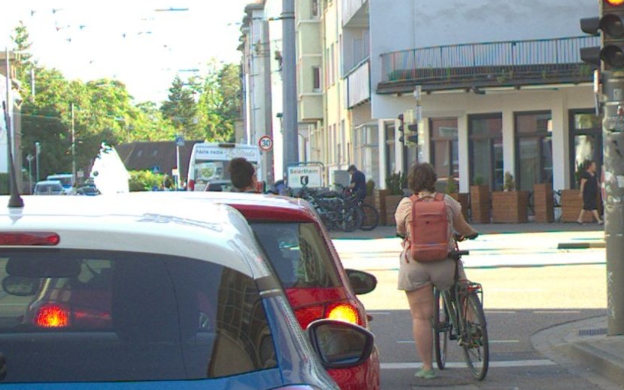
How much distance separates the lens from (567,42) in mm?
74008

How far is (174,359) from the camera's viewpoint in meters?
5.79

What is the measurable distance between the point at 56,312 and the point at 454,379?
14.8m

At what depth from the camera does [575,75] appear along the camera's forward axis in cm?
6655

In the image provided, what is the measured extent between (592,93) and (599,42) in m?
4.13

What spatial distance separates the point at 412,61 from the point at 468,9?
7.10ft

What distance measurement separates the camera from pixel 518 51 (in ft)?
243

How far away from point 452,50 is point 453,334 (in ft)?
176

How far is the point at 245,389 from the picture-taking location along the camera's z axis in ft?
18.5

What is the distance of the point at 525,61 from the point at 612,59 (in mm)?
2485

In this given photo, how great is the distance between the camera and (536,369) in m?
20.8

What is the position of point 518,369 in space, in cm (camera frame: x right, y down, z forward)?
(166, 139, 2086)

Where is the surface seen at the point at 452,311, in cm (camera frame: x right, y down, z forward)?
(109, 90, 2037)

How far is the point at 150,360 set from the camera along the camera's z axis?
18.4 feet

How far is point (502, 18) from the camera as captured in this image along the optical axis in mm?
73897

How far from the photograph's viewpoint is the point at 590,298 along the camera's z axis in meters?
30.4

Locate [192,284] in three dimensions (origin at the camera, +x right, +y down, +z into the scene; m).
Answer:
(-0.27, 0.20, 5.95)
